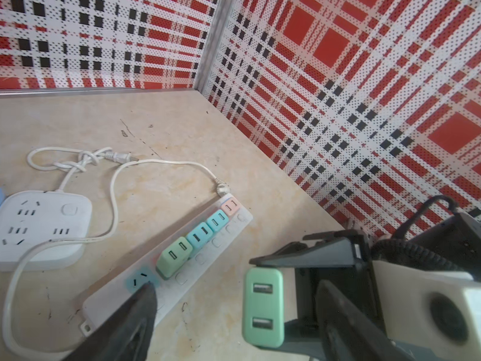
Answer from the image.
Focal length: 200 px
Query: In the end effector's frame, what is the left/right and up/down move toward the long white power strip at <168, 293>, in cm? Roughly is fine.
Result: left 9 centimeters / down 17 centimeters
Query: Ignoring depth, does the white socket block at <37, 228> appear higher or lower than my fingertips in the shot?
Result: higher
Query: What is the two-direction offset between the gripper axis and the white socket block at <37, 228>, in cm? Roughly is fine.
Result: left 25 centimeters / down 8 centimeters
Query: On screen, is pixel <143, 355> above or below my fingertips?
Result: below
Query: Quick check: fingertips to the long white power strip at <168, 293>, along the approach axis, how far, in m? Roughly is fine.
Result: about 0.12 meters
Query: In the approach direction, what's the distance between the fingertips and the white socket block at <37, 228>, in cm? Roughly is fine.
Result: about 15 centimeters
